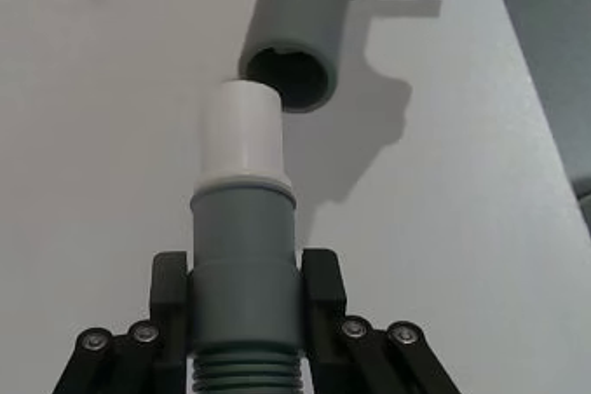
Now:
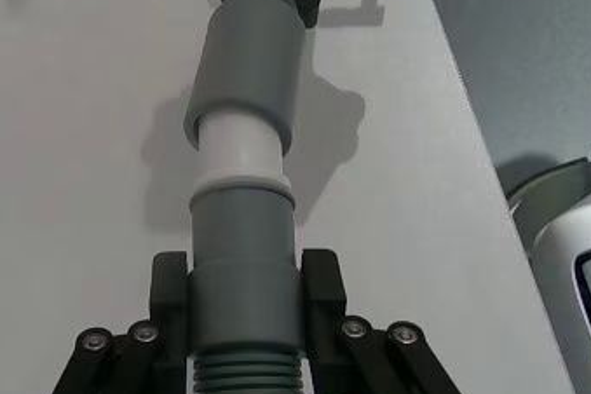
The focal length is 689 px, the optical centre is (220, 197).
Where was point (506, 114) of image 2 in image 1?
[559, 130]
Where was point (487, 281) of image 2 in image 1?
[551, 263]
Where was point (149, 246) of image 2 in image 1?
hidden
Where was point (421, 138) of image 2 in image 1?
[487, 125]
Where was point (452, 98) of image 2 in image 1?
[518, 88]
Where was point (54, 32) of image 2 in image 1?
[133, 20]
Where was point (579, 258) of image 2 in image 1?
out of view
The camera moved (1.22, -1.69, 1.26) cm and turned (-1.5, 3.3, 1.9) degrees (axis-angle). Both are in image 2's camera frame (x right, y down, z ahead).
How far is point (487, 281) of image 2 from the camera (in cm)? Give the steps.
Same point in image 1: (551, 263)
Lens distortion: small
With the camera's turn undone = (551, 263) rotated by (1.5, -3.3, -1.9) degrees = (504, 233)
Disparity in y = 233 - 281 = -48 px
Pixels from centre = 233 - 197 = 36 px
Depth = (focal length · move down - pixels from centre · move ahead) / disparity = (689 · (-1.69) - 36 · 1.26) / (-48) = (-1164.41 - 45.36) / (-48) = -1209.77 / (-48) = 25.2 cm
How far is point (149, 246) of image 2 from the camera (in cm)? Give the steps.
Same point in image 1: hidden, so can't triangulate
Estimated depth ≈ 27.9 cm
